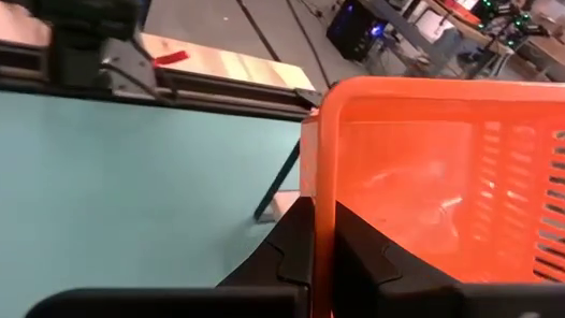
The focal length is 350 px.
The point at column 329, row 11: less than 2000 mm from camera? no
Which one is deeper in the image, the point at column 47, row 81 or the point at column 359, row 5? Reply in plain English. The point at column 359, row 5, by depth.
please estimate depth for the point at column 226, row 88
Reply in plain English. 468 mm from the camera.
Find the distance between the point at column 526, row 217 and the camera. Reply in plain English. 167 mm or so.
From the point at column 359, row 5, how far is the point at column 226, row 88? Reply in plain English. 2667 mm or so.
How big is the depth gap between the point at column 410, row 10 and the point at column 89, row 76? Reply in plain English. Something like 2791 mm.
